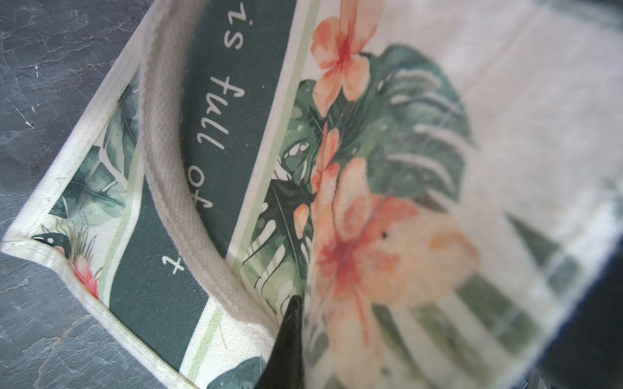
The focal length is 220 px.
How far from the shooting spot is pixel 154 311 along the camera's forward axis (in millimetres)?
188

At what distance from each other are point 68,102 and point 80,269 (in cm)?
14.6

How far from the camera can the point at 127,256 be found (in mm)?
185

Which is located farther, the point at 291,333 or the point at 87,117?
the point at 87,117

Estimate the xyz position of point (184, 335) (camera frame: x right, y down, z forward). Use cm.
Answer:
(-10.2, 11.2, 17.5)

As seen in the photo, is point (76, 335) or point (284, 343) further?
point (76, 335)

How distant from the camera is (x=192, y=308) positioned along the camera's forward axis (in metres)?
0.166

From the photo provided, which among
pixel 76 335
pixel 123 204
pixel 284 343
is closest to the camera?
pixel 284 343

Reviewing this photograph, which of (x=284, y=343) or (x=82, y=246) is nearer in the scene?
(x=284, y=343)

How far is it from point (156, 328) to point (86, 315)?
104 mm

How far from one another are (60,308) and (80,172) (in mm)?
131

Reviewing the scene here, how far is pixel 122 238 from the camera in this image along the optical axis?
18.3 cm

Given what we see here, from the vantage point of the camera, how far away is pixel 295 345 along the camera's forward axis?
0.067 m

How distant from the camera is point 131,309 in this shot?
20.1 centimetres

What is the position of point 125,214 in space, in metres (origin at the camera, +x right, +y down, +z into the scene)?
(-0.154, 0.022, 0.180)

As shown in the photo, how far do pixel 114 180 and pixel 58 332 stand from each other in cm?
16.8

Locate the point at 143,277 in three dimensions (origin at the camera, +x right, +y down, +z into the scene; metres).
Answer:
(-0.141, 0.071, 0.183)

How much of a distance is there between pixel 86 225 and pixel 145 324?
0.098m

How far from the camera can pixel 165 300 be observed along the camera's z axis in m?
0.177

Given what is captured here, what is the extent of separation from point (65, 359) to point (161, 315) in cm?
15.4

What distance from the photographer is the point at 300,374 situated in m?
0.064

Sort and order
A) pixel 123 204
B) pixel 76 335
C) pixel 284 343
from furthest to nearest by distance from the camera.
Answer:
pixel 76 335, pixel 123 204, pixel 284 343

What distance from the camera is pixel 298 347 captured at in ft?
0.221
